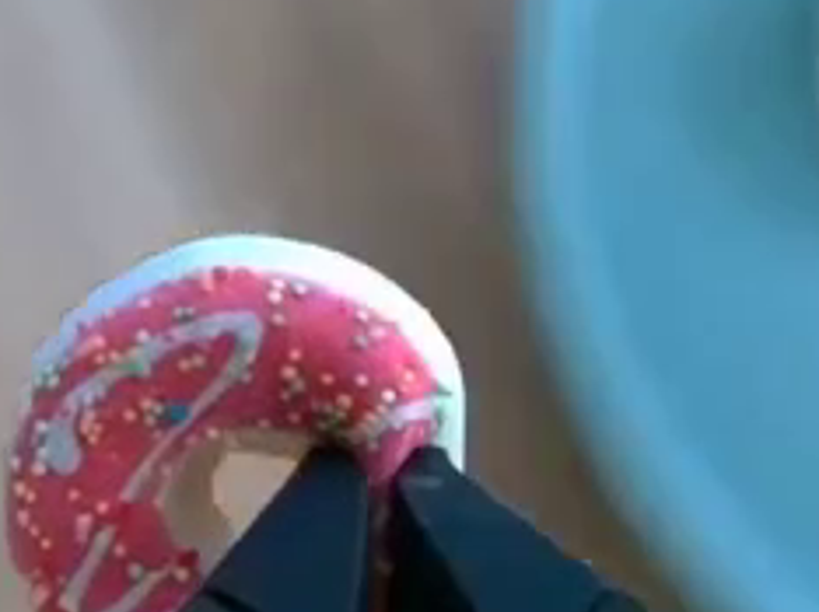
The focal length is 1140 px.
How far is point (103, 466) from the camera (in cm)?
10.6
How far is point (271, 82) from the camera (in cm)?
17.0
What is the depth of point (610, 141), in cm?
17.0
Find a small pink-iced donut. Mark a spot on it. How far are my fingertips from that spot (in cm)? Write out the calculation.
Where the fingertips would meet: pixel (384, 492), depth ≈ 10.9 cm
Small pink-iced donut: pixel (250, 344), depth ≈ 10.3 cm
Ahead = object depth - fingertip depth = 10.3 - 10.9 = -0.6 cm
Right of the fingertips ≈ -1.3 cm
Down from the fingertips ≈ -1.4 cm
Straight-line distance = sqrt(ahead^2 + right^2 + down^2) = sqrt((-0.6)^2 + (-1.3)^2 + (-1.4)^2) = 2.0 cm
